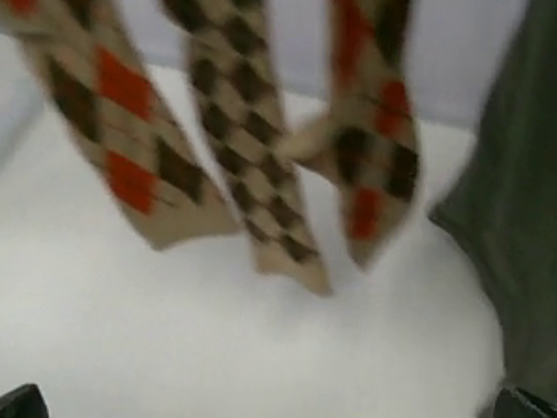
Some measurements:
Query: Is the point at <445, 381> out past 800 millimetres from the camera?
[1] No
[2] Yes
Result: 1
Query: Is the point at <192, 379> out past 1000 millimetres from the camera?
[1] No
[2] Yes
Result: 1
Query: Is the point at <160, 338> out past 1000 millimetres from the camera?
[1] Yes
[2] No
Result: 2
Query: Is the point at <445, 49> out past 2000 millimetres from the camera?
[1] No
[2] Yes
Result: 1
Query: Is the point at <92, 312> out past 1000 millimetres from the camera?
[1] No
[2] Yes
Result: 1
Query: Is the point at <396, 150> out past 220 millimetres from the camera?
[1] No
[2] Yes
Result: 2
